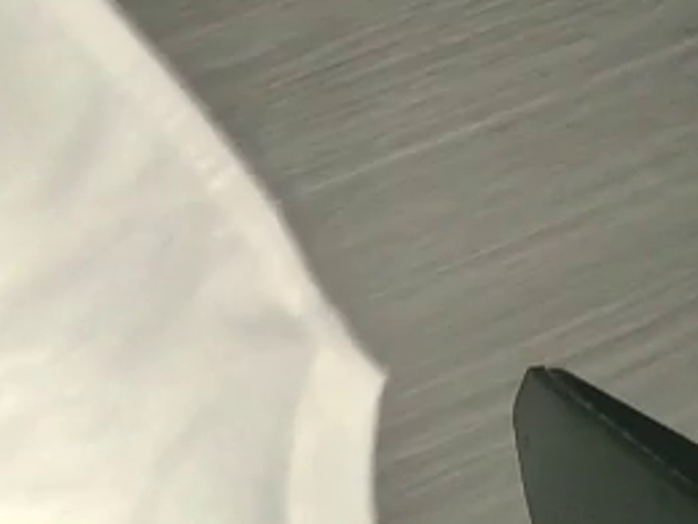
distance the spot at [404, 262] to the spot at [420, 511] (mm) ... 83
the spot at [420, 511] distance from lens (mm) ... 338
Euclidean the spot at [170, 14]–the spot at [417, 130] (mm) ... 79
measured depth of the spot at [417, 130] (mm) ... 308
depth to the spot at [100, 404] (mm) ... 293
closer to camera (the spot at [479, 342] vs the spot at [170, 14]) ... spot at [170, 14]
